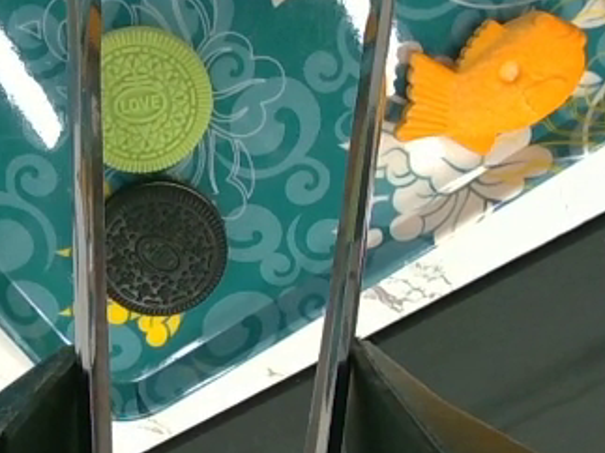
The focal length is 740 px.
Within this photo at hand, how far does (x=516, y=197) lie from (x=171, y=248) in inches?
4.60

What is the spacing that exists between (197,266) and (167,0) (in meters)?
0.08

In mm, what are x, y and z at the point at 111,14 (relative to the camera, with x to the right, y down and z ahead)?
(-57, -63, 218)

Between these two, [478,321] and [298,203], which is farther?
[478,321]

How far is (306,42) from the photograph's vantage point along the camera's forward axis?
0.770 feet

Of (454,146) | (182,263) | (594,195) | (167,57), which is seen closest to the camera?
(167,57)

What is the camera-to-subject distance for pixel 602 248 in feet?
0.96

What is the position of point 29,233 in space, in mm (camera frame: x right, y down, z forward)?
(-91, 2, 237)

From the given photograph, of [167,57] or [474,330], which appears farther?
[474,330]

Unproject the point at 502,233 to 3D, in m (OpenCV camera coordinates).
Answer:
(0.073, 0.003, 0.282)

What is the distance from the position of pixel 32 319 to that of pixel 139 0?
11.2 centimetres

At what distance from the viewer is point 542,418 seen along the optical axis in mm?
313

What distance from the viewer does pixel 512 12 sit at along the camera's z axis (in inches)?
9.70

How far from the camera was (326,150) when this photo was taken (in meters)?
0.25

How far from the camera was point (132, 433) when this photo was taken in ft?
0.92

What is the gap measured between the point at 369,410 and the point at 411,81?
5.66 inches

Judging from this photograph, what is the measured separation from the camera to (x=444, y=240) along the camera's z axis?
258 millimetres

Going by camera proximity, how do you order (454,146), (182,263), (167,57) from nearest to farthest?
(167,57) < (182,263) < (454,146)

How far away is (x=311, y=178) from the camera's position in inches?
9.94

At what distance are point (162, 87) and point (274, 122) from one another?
40 mm

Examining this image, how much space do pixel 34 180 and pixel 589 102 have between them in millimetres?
189

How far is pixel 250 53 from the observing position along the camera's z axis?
0.23m

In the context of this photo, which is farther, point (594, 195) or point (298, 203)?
point (594, 195)
